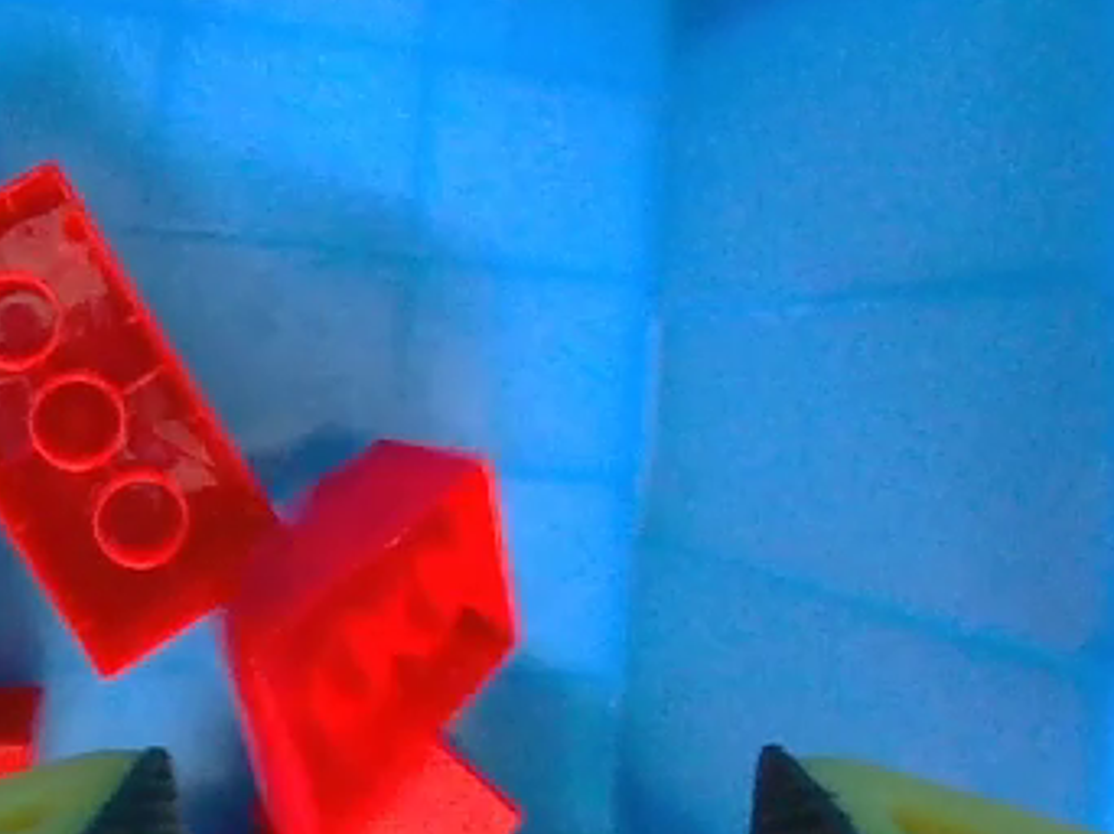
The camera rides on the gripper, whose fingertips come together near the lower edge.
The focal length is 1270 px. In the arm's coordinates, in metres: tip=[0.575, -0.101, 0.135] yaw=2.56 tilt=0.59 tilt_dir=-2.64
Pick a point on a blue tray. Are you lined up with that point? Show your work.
Blue tray: at (633, 37)
Spot straight below the gripper: (333, 676)
Gap right in the image: about 0.061 m
Gap up in the image: about 0.093 m
Image right, in the arm's axes = (cos(yaw), sin(yaw)) = (cos(2.56), sin(2.56)) = (-0.836, 0.549)
Image up, in the arm's axes = (-sin(yaw), cos(yaw)) = (-0.549, -0.836)
Move = gap right * image right + gap up * image up = 0.061 * (-0.836, 0.549) + 0.093 * (-0.549, -0.836) = (-0.102, -0.044) m
New position = tip + move = (0.575, -0.101) + (-0.102, -0.044) = (0.473, -0.145) m
Distance to move = sqrt((-0.102)^2 + (-0.044)^2) = 0.111 m
Lined up (within 0.02 m)? 0.111 >= 0.02, so no
